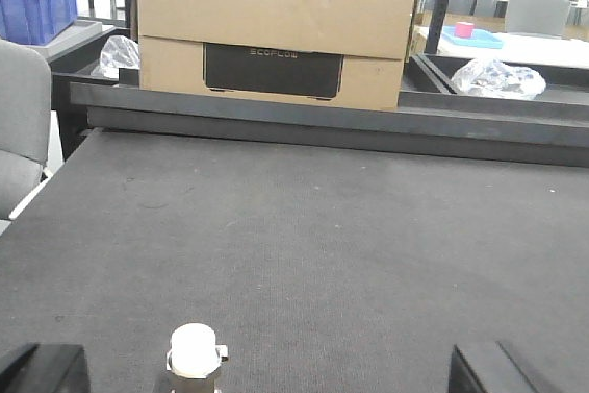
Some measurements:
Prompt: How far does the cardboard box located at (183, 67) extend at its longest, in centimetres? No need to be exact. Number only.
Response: 45

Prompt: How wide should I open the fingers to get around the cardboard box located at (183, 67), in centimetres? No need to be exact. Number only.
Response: 9

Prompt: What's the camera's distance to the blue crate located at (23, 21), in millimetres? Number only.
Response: 1361

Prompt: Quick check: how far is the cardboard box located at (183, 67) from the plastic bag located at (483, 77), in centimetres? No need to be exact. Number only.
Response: 115

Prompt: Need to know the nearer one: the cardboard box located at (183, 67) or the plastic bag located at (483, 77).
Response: cardboard box

